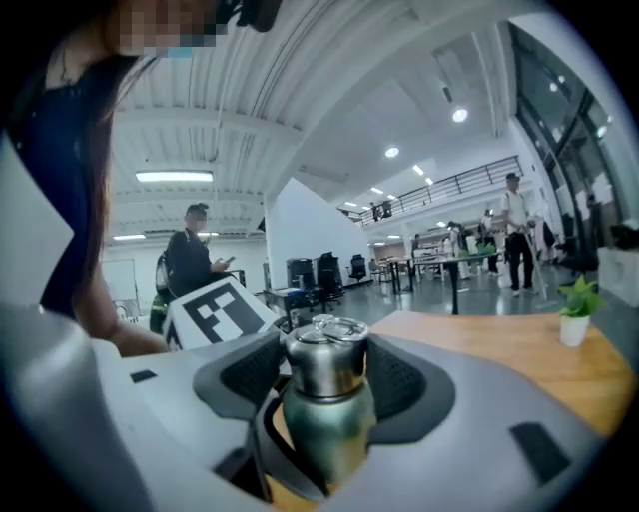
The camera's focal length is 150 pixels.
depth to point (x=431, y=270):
3.81 m
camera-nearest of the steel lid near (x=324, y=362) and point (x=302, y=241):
the steel lid near (x=324, y=362)
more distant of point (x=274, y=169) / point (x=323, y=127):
point (x=274, y=169)
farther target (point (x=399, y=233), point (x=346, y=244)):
point (x=399, y=233)
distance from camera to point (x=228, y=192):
2.50 m
